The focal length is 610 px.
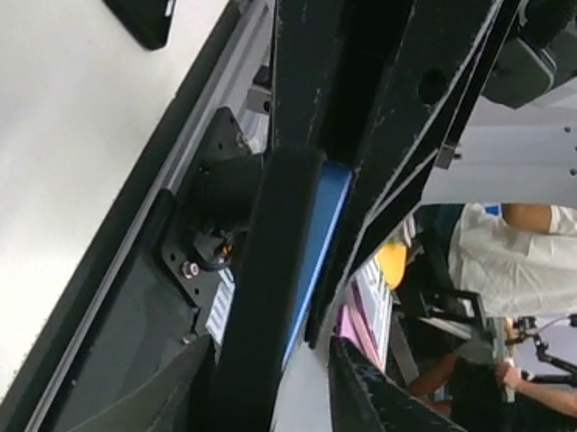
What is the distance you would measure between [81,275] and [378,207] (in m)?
0.26

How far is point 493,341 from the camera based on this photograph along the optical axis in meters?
3.11

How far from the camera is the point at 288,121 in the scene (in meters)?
0.18

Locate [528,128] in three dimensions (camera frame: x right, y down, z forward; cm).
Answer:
(17.9, -6.5, 46.8)

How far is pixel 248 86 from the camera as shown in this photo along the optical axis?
65.9 cm

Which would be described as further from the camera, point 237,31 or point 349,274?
point 237,31

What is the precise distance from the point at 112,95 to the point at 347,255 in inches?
12.51

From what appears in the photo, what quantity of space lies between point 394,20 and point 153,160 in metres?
0.33

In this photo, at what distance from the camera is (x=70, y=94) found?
402 millimetres

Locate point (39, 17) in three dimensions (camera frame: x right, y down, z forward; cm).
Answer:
(-15.4, -12.2, 38.7)

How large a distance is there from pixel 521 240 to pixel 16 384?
1.85 meters

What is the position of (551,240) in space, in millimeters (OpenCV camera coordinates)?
(830, 78, 1939)

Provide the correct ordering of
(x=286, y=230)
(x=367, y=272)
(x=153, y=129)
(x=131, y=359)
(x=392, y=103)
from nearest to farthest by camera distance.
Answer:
(x=286, y=230) → (x=392, y=103) → (x=131, y=359) → (x=153, y=129) → (x=367, y=272)

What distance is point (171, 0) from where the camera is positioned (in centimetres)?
52.8

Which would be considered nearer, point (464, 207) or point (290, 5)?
point (290, 5)

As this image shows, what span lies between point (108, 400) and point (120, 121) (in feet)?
0.65

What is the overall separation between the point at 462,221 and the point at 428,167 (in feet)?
6.03

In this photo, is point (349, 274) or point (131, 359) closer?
point (349, 274)

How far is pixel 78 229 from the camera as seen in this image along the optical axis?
1.274 feet

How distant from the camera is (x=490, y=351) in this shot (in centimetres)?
327.0

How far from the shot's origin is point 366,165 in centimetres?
17.4

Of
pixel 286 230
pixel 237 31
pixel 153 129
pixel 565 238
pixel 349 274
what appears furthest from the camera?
pixel 565 238

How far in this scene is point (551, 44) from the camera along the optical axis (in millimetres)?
282
